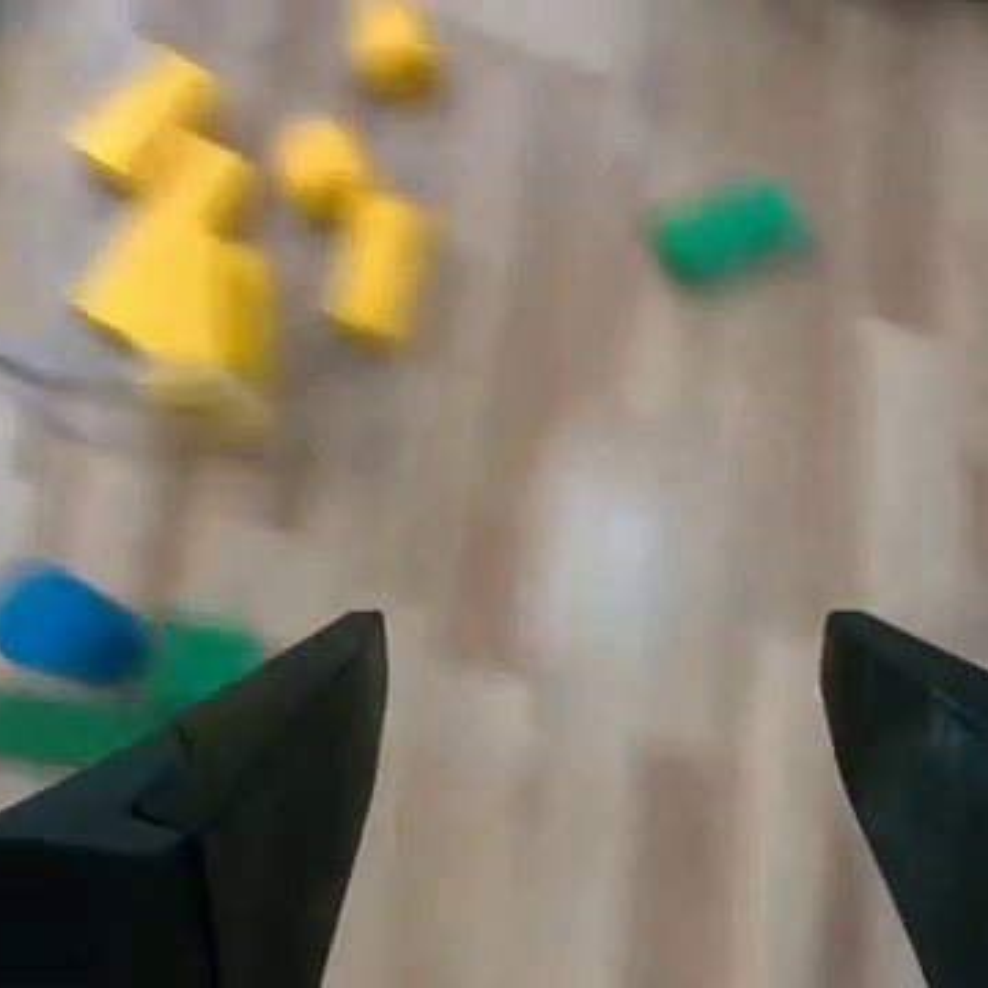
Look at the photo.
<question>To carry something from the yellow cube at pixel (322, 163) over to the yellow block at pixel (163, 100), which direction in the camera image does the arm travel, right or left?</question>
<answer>Left</answer>
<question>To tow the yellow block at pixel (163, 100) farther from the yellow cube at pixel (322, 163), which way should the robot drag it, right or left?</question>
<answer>Left</answer>
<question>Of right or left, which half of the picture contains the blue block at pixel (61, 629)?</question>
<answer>Left</answer>
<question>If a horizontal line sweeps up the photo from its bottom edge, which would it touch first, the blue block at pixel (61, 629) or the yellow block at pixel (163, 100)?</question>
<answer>The blue block</answer>
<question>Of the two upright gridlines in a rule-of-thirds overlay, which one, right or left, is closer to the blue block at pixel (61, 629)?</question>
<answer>Left</answer>
